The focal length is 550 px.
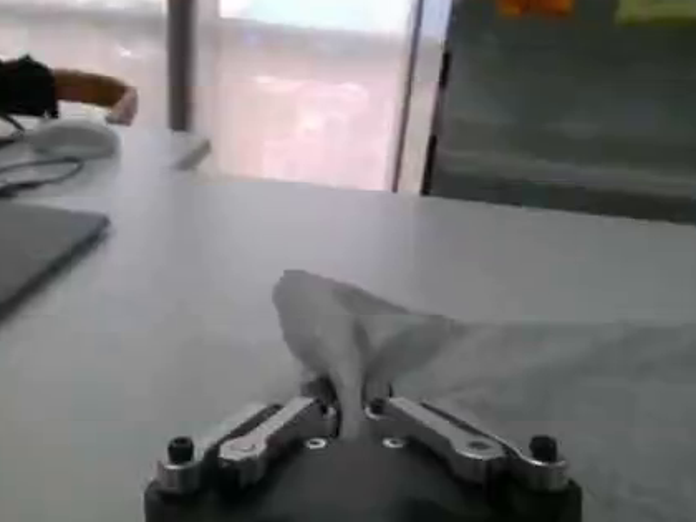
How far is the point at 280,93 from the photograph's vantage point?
1682mm

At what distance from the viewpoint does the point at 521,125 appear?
1.48 metres

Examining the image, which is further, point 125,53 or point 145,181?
point 125,53

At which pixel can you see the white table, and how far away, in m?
(193,277), 0.370 m

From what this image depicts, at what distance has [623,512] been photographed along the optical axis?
0.22m

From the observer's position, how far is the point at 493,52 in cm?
140.9

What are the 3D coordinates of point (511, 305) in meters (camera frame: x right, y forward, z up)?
(0.113, 0.389, -0.031)

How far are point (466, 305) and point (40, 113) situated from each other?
4.945ft

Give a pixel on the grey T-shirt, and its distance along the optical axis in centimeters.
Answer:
[609, 400], 28.7 centimeters

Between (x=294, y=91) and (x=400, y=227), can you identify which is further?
(x=294, y=91)

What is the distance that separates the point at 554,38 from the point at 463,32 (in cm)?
22.7

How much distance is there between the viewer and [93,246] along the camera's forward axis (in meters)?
0.40

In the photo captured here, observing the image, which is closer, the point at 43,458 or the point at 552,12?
the point at 43,458

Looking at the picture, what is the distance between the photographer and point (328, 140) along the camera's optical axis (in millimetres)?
1721

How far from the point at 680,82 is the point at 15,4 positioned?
6.326 feet

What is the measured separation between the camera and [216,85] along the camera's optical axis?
168.6cm

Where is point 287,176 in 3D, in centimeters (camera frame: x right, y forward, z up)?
(-20.0, 177.7, 27.6)

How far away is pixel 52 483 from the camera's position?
0.20 metres

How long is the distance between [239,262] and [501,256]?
8.75 inches
